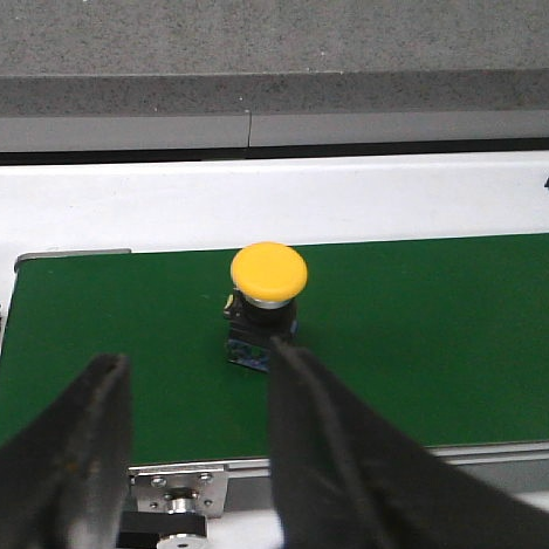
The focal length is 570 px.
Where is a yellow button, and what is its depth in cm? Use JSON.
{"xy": [269, 272], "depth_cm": 29.6}
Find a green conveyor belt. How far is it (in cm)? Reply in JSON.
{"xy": [446, 333], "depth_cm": 34.7}
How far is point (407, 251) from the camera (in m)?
0.392
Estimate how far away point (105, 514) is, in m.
0.093
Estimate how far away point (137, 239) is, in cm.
49.4
